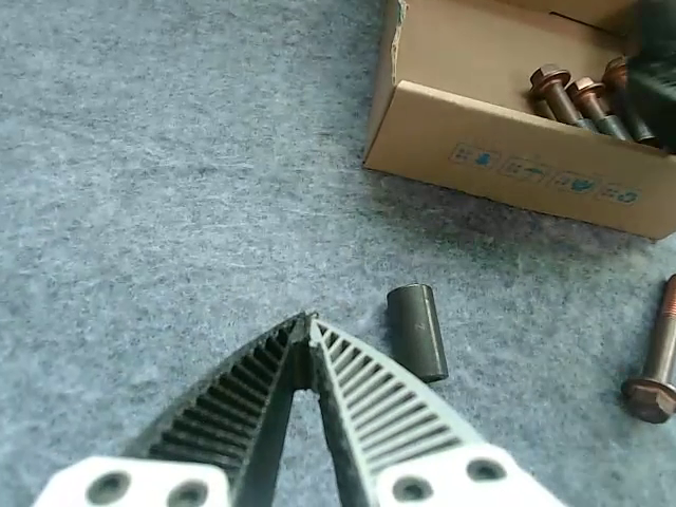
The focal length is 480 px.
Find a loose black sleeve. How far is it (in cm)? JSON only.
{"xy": [417, 333], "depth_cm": 17.3}
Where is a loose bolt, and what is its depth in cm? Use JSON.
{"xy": [657, 364], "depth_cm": 18.9}
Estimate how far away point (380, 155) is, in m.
0.207
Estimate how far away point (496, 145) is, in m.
0.189
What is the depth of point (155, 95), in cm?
21.7
